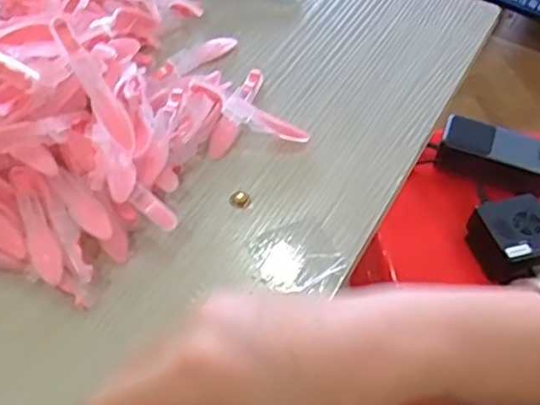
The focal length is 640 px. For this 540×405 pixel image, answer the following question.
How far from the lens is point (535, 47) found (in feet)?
5.171

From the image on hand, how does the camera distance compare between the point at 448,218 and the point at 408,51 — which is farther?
the point at 448,218

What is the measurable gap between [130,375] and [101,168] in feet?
0.441

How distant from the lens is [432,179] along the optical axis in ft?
2.335

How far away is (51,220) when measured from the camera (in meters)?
0.331

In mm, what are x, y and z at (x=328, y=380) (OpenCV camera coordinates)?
(21, 63, 225)

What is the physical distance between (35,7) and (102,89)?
0.399ft

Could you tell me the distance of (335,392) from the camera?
0.742 ft

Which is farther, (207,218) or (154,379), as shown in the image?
(207,218)

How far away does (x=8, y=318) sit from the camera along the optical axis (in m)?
0.315

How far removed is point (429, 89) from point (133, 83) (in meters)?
0.194

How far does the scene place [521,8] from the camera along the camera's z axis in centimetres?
156.7

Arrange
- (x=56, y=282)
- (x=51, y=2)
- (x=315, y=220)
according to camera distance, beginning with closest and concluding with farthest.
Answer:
(x=56, y=282) < (x=315, y=220) < (x=51, y=2)

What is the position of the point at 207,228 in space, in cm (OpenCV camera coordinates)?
(-3.4, 1.4, 35.4)

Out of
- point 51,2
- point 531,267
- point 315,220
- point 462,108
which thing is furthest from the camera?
point 462,108

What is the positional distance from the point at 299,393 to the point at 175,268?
13.2 centimetres

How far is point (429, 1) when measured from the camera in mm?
485

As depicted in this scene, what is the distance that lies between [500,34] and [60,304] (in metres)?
1.548

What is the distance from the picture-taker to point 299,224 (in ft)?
1.166

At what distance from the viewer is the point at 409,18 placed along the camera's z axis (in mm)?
474

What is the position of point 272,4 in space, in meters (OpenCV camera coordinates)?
(0.002, -0.151, 0.484)

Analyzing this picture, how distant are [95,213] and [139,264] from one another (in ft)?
0.115

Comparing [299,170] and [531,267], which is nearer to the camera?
[299,170]
